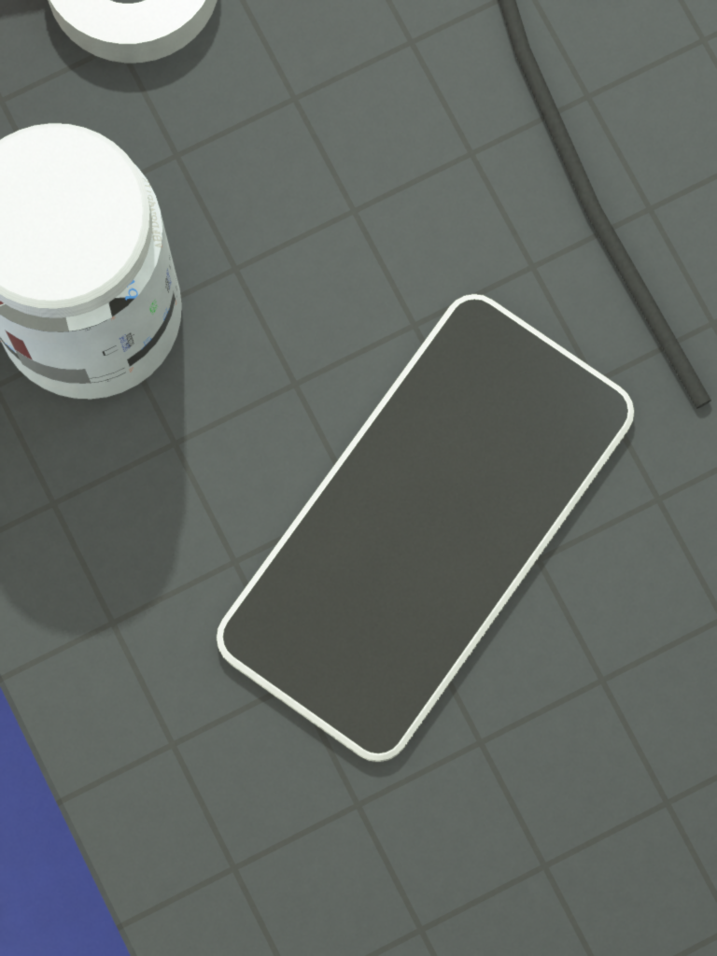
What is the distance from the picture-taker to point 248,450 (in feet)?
3.02

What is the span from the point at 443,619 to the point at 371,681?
0.03 meters

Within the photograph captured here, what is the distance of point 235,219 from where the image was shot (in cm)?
93.6

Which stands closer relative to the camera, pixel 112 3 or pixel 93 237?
pixel 93 237

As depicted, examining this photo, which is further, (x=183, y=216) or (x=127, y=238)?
(x=183, y=216)

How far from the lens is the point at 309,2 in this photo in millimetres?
951

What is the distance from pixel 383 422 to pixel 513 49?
0.14 meters

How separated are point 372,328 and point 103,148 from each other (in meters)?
0.14

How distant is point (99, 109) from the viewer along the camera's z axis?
943mm

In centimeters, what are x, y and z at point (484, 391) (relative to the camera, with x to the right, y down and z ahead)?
(4.2, -2.9, 91.5)

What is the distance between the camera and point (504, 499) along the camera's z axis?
90.8cm

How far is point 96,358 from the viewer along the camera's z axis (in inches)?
34.10

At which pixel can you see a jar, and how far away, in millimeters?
(82, 264), 813 millimeters

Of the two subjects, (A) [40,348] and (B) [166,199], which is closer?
(A) [40,348]

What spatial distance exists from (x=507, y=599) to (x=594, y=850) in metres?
0.09

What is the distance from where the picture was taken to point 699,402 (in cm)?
91.7

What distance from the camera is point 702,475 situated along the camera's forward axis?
3.010 feet

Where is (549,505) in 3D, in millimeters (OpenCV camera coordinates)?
(63, 9, 907)
